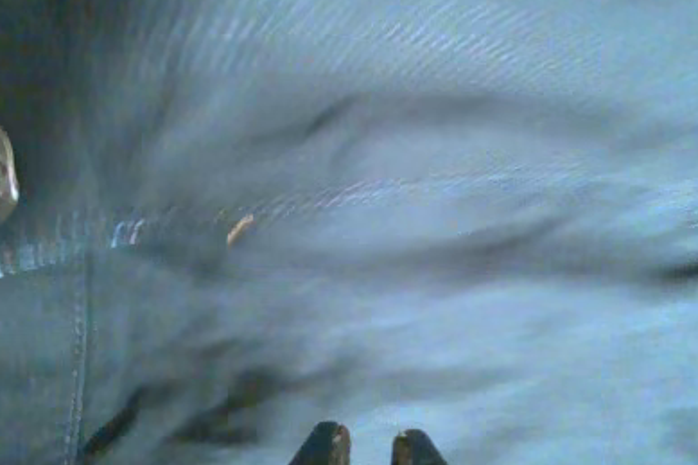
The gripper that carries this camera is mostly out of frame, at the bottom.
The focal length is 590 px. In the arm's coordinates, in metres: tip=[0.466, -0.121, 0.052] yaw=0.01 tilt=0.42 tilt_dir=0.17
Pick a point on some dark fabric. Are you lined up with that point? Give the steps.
Dark fabric: pixel (564, 133)
Going straight down, the gripper lands at: (283, 312)
Error right in the image ≈ 0.081 m
Error up in the image ≈ 0.036 m
Image right, in the arm's axes = (cos(yaw), sin(yaw)) = (cos(0.01), sin(0.01)) = (1.000, 0.010)
Image up, in the arm's axes = (-sin(yaw), cos(yaw)) = (-0.010, 1.000)
Move = error right × image right + error up × image up = 0.081 × (1.000, 0.010) + 0.036 × (-0.010, 1.000) = (0.081, 0.037) m
New position = tip + move = (0.466, -0.121) + (0.081, 0.037) = (0.547, -0.084) m
Length of the move = √(0.081² + 0.037²) = 0.089 m
Lined up (within 0.02 m)? 0.089 ≥ 0.02, so no
